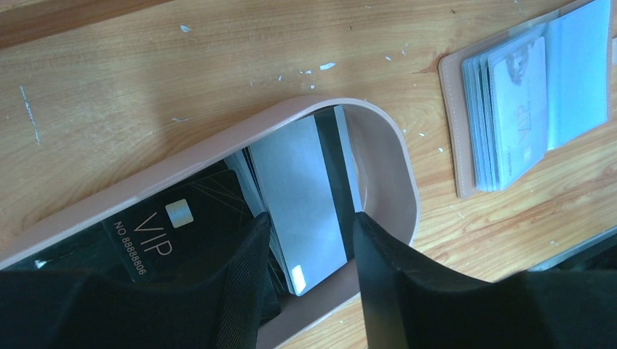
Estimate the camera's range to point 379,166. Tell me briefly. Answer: Point 379,166 sits about 17.0 centimeters away.
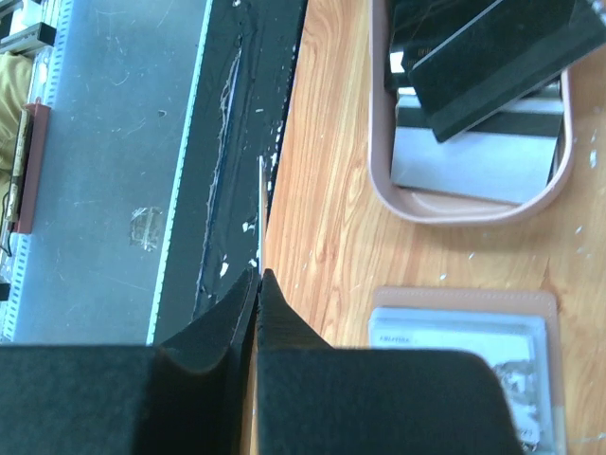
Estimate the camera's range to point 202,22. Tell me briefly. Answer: Point 202,22 sits about 41.9 centimeters away.
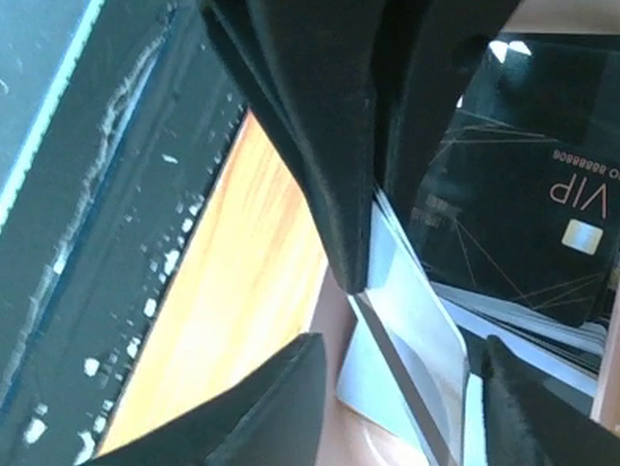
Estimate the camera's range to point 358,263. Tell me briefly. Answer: Point 358,263 sits about 16.2 centimeters away.
